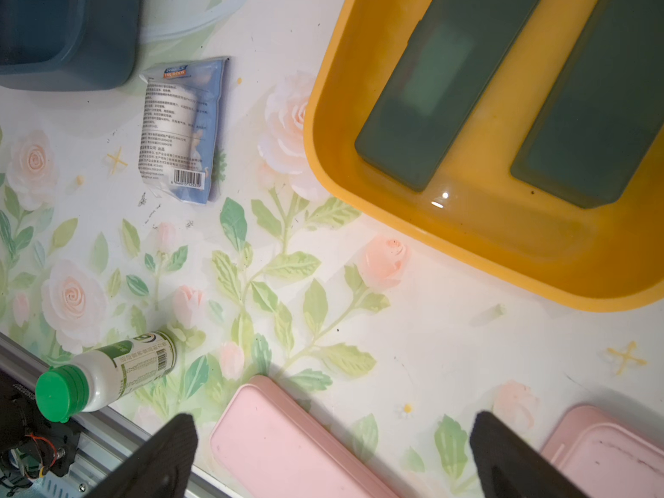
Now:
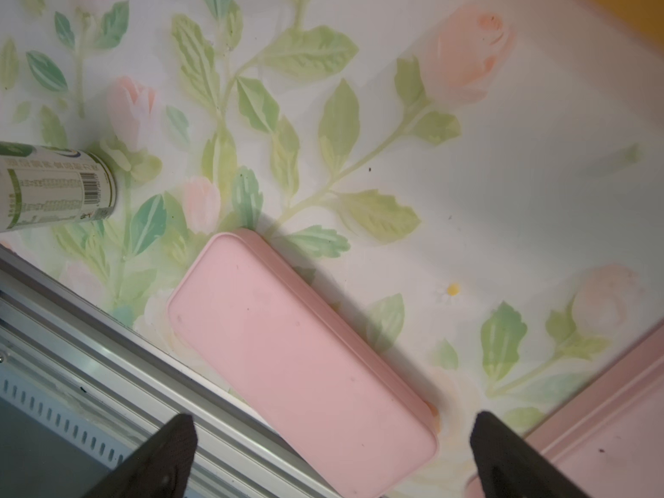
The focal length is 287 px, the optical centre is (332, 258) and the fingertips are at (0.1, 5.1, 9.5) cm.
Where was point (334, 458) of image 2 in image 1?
out of view
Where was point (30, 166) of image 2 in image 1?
[131, 358]
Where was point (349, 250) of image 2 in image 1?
[332, 385]
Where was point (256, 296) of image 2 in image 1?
[270, 428]
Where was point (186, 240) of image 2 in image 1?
[222, 385]
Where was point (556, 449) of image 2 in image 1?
out of view
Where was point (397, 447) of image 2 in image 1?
out of view
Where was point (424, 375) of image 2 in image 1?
[401, 478]
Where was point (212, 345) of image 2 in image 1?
[241, 467]
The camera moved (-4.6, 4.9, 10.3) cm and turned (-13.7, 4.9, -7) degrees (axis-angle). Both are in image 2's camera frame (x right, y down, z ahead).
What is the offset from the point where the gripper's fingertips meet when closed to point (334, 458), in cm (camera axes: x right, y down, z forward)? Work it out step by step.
Match in image 1: out of view, so can't triangulate
Depth ≈ 20.2 cm
Right of the camera ≈ 0.2 cm
Down from the camera ≈ 13.1 cm
From the fingertips = (right, down, depth) − fingertips = (0.2, 13.1, 20.2) − (0.1, 5.1, 9.5) = (0.1, 8.0, 10.7) cm
If I closed now, would that point be between the fingertips? no
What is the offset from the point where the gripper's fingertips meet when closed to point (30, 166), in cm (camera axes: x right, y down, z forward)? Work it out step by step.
Match in image 1: (131, 358)
Lens distortion: small, but non-square pixels can throw off triangulation
Depth ≈ 16.8 cm
Right of the camera ≈ -17.7 cm
Down from the camera ≈ -5.1 cm
From the fingertips = (right, down, depth) − fingertips = (-17.7, -5.1, 16.8) − (0.1, 5.1, 9.5) = (-17.8, -10.2, 7.3) cm
If I closed now, would that point be between the fingertips? no
